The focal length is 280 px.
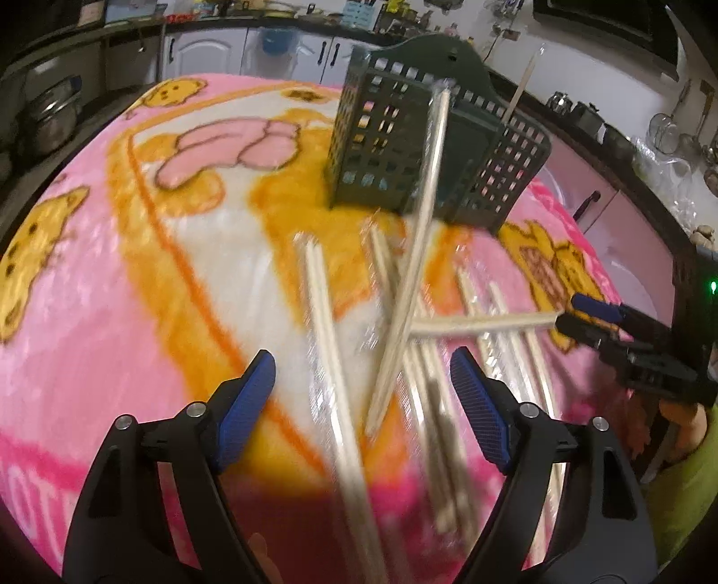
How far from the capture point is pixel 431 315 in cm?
16.2

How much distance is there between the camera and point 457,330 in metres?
0.150

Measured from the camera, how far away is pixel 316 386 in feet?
0.395

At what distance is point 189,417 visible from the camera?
6.4cm

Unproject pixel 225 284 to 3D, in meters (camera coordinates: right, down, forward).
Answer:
(-0.072, -0.001, 0.139)

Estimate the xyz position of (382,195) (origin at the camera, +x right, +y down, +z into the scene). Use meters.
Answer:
(0.018, -0.071, 0.208)

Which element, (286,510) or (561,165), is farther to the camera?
(561,165)

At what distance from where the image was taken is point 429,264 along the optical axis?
19.5cm

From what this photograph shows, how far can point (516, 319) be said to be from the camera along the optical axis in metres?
0.173

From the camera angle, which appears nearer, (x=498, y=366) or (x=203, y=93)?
(x=498, y=366)

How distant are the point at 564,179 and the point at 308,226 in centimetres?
60.8

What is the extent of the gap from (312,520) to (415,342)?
104mm

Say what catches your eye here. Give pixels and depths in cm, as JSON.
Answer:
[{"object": "dark green perforated utensil holder", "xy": [395, 148], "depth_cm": 17.7}]

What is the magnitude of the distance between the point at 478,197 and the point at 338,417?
21.0cm

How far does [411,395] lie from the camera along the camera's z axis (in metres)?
0.127

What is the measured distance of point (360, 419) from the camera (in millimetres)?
116

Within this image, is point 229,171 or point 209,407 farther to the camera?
point 229,171

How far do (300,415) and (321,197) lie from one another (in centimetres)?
16.0
